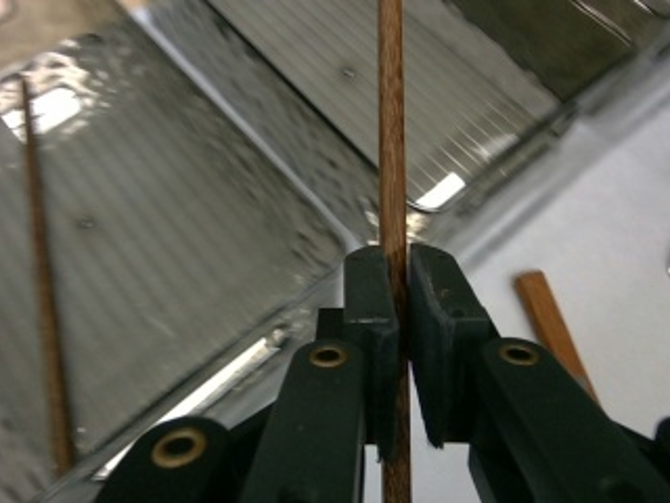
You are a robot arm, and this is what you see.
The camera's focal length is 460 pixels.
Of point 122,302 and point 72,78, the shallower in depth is point 122,302.
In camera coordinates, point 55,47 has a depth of 30.3 cm.
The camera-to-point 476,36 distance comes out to 30.5 cm.
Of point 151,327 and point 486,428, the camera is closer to point 486,428.
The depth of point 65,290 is 23.7 cm.
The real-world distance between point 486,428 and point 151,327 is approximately 20.0 cm.
